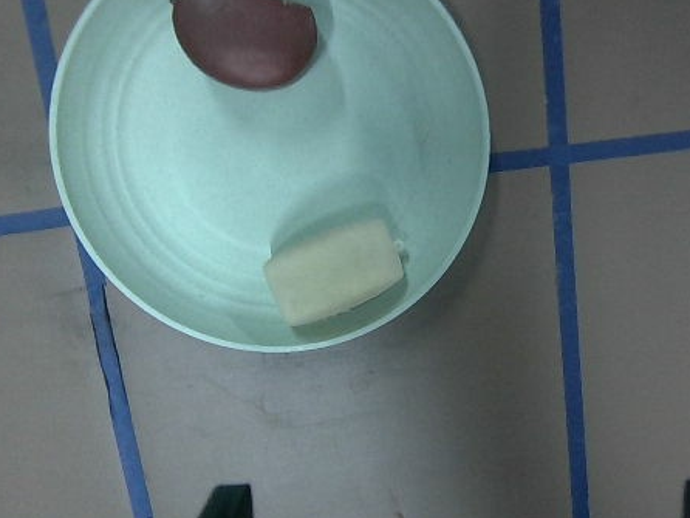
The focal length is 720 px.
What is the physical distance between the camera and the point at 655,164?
1.169 feet

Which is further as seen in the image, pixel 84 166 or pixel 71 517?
pixel 71 517

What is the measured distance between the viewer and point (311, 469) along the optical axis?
15.69 inches

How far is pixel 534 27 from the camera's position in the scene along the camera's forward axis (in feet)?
1.12

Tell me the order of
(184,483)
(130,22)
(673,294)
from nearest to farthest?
(130,22) < (673,294) < (184,483)

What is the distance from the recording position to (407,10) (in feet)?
1.07

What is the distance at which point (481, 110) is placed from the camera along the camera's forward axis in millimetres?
324

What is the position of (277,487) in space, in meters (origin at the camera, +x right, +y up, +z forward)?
(-0.036, -0.126, 0.401)

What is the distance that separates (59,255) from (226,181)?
9.1 cm

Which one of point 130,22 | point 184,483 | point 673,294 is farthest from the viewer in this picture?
point 184,483

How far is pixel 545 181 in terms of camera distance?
35.9 centimetres

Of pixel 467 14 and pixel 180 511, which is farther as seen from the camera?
pixel 180 511

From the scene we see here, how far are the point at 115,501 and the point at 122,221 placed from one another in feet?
0.52

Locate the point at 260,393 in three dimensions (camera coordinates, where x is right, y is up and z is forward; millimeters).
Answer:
(-44, -71, 388)

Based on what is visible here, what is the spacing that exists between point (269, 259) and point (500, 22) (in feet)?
0.53

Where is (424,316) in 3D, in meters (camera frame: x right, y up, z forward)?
(0.042, -0.030, 0.377)

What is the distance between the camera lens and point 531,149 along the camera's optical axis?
35.5 centimetres

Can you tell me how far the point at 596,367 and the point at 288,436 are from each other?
0.17 m

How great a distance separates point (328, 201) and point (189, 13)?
10.9cm

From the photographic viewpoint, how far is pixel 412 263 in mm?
357

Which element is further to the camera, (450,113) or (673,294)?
(673,294)

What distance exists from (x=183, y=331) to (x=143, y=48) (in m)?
0.14

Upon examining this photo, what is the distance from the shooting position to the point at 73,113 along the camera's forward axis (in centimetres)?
33.4
